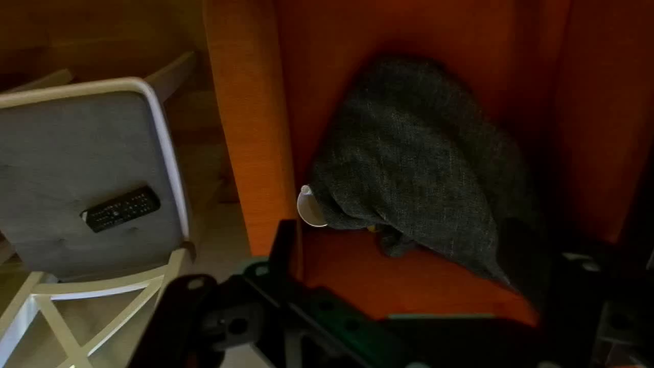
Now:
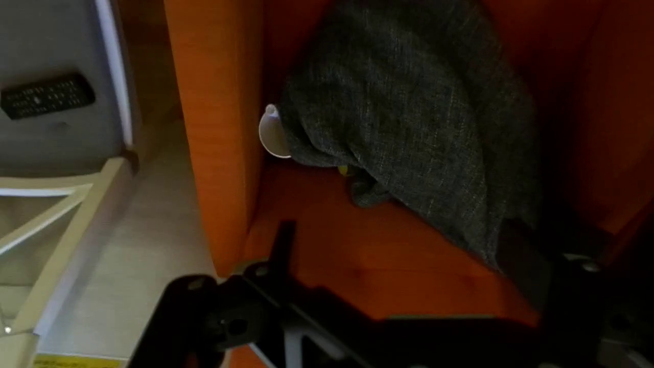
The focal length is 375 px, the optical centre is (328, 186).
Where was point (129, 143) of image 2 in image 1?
[186, 235]
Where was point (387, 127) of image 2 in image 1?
[402, 188]
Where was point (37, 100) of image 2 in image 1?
[115, 213]
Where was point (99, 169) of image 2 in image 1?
[166, 262]
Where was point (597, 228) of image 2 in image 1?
[599, 242]
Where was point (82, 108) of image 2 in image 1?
[151, 213]
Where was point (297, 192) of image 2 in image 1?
[336, 253]
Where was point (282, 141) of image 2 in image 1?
[318, 214]
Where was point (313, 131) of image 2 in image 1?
[343, 201]
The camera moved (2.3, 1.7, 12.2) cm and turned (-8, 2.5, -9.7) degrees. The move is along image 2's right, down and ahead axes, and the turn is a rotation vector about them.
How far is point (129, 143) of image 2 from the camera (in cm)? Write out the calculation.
Match in image 1: (186, 235)
Lens distortion: small
Without the rotation = (186, 235) rotated by (8, -2.5, 9.7) degrees = (166, 157)
Shift in x = 166 - 129 = 37 px
Pixels from centre = 166 - 328 = -162 px
Depth = (focal length * move right - pixels from centre * move ahead) / shift = (375 * 2.3 - (-162) * 12.2) / 37 = (862.5 - (-1976.4)) / 37 = 2838.9 / 37 = 76.7 cm
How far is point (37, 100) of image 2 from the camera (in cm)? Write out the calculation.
Match in image 1: (115, 213)
Lens distortion: small
Without the rotation = (115, 213) rotated by (8, -2.5, 9.7) degrees = (94, 122)
Shift in x = 94 - 37 = 57 px
Pixels from centre = 94 - 328 = -234 px
Depth = (focal length * move right - pixels from centre * move ahead) / shift = (375 * 2.3 - (-234) * 12.2) / 57 = (862.5 - (-2854.8)) / 57 = 3717.3 / 57 = 65.2 cm
